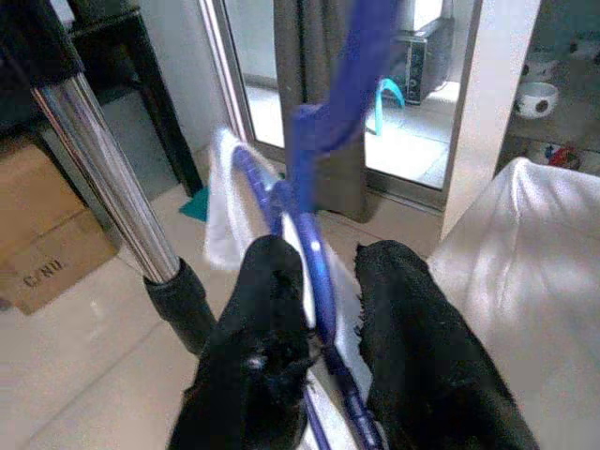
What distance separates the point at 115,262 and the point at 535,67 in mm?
1301

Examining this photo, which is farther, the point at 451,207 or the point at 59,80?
the point at 451,207

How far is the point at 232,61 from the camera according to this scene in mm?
1470

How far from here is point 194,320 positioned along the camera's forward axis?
0.800ft

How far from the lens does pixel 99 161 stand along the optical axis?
167mm

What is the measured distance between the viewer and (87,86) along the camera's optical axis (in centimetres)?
15.4

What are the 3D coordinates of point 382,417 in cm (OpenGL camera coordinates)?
(1.4, -3.4, -6.5)

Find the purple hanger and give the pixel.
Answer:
[313,252]

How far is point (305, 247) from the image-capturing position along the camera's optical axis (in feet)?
0.30

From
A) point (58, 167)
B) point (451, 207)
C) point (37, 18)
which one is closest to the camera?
point (37, 18)

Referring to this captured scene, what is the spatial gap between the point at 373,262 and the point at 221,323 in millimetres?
34

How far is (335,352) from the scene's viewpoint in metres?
0.08

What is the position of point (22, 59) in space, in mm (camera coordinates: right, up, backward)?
(-100, 57, -134)

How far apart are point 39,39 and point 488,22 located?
526 millimetres

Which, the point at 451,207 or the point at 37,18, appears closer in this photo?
the point at 37,18

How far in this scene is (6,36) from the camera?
0.13 metres

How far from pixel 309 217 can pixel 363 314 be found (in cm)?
3.2

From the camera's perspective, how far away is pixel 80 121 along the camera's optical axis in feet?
0.51
